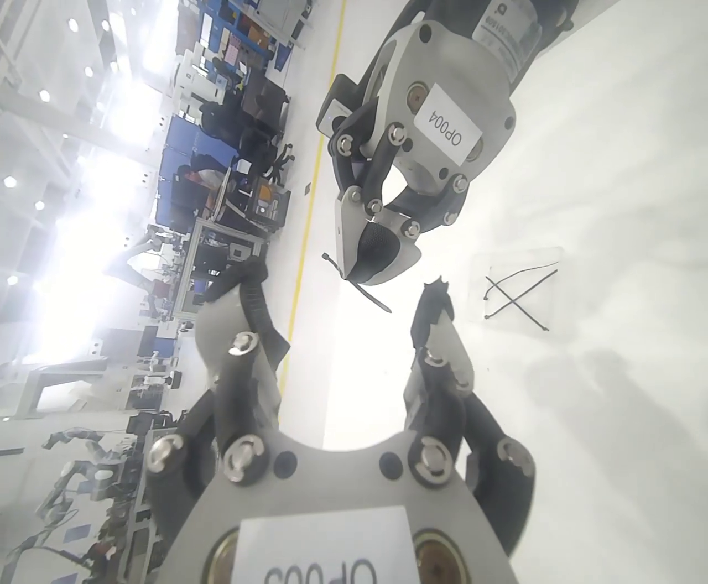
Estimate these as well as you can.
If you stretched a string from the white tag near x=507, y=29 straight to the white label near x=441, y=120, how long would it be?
~54 mm.
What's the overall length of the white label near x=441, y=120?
~39 mm.
